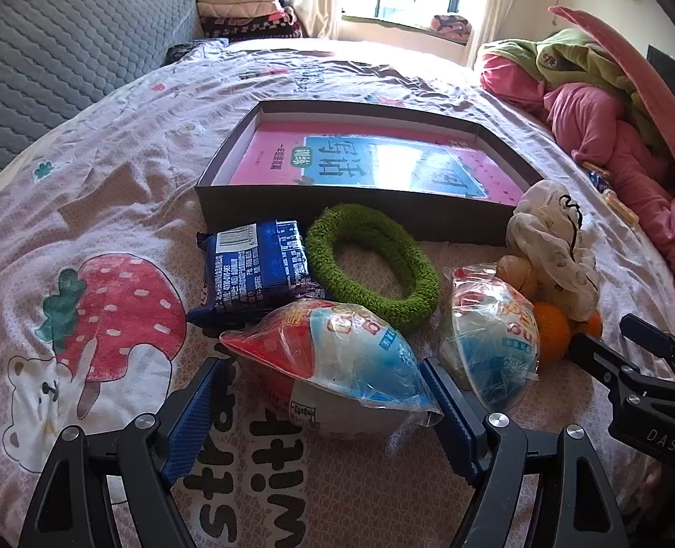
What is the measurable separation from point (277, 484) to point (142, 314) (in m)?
0.107

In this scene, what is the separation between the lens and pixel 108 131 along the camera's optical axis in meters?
0.296

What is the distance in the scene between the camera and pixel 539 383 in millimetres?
130

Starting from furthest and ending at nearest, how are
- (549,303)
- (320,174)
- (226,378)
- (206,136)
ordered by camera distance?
1. (206,136)
2. (320,174)
3. (549,303)
4. (226,378)

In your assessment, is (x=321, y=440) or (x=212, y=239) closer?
(x=321, y=440)

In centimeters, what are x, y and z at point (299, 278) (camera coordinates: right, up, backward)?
(-1.7, -0.2, -12.6)

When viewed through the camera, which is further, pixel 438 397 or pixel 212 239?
pixel 212 239

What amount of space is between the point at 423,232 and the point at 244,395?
0.149 metres

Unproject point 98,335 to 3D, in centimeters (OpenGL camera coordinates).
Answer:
(-12.7, -3.2, -11.3)

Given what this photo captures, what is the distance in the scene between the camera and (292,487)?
94mm

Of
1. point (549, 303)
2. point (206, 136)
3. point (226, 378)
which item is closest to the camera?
point (226, 378)

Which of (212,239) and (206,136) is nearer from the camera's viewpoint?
(212,239)

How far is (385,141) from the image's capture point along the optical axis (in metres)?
0.300

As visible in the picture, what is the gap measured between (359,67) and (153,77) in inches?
20.76

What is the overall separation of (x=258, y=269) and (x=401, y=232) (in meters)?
0.086

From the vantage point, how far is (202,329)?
135mm

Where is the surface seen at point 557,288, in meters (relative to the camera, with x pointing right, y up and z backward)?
(0.130, -0.007, -0.136)

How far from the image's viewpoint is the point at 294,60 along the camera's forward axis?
603 mm

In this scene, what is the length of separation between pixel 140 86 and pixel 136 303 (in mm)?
660

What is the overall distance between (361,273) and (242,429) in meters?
0.104

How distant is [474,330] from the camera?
0.102 m

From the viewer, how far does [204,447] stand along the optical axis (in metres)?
0.096

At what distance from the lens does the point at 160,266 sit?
0.486 ft
